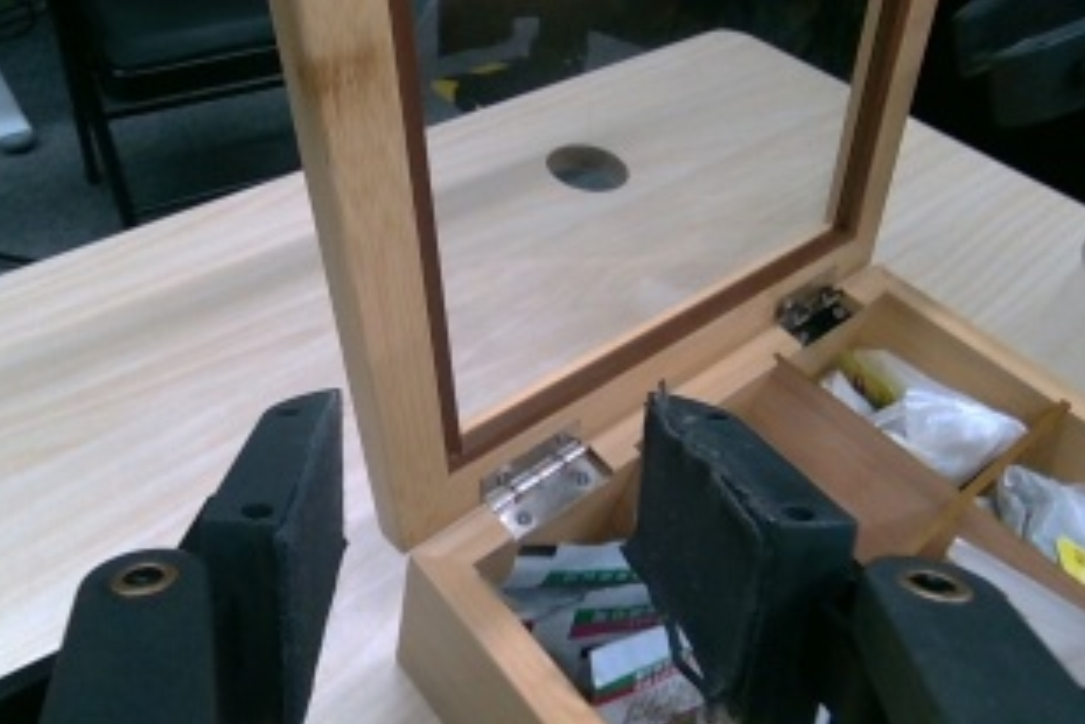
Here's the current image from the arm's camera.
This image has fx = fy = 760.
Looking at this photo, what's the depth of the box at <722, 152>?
about 22.8 cm

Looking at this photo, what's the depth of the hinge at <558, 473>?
about 22.2 cm

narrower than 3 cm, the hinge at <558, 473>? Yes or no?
yes

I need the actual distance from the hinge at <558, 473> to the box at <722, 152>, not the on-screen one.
about 10.9 cm

